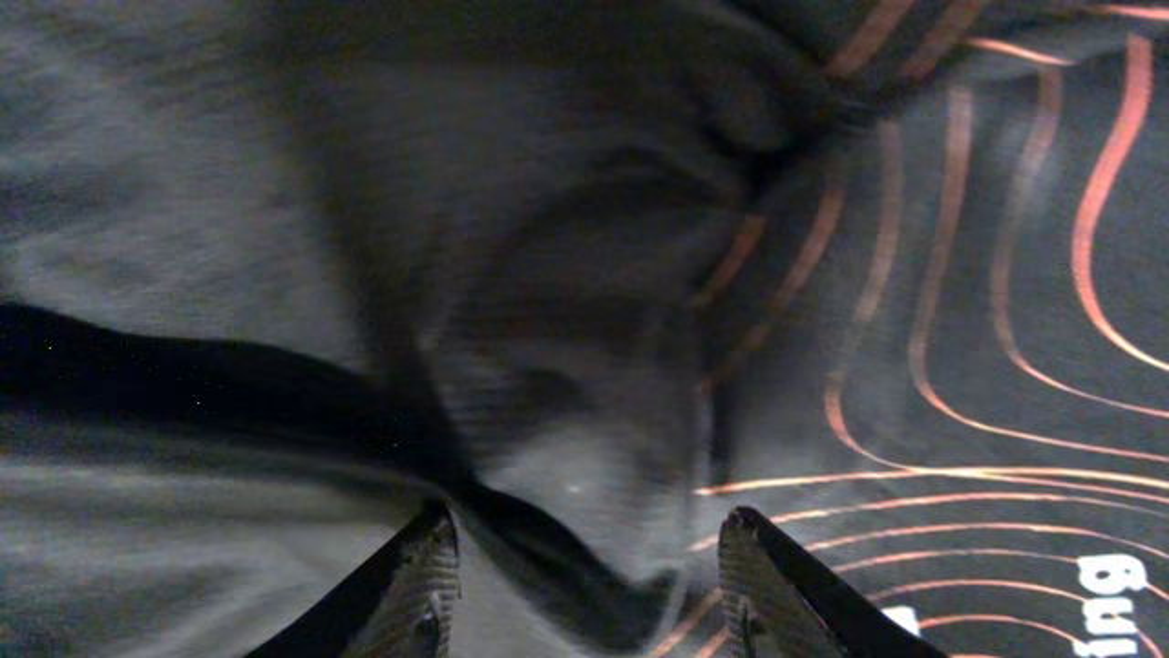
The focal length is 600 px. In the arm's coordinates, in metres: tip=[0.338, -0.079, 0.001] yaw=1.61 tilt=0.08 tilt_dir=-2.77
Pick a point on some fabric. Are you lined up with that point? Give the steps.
Fabric: at (415, 191)
Going straight down, the gripper lands at: (585, 502)
Gap right in the picture ~ -0.026 m
Gap up in the picture ~ 0.054 m
Picture right, in the arm's axes = (cos(yaw), sin(yaw)) = (cos(1.61), sin(1.61)) = (-0.039, 0.999)
Picture up, in the arm's axes = (-sin(yaw), cos(yaw)) = (-0.999, -0.039)
Move = gap right * picture right + gap up * picture up = -0.026 * (-0.039, 0.999) + 0.054 * (-0.999, -0.039) = (-0.053, -0.028) m
Goal = tip + move = (0.338, -0.079) + (-0.053, -0.028) = (0.285, -0.107) m
Length of the move = sqrt((-0.053)**2 + (-0.028)**2) = 0.060 m
Lined up (within 0.02 m)? 0.060 >= 0.02, so no
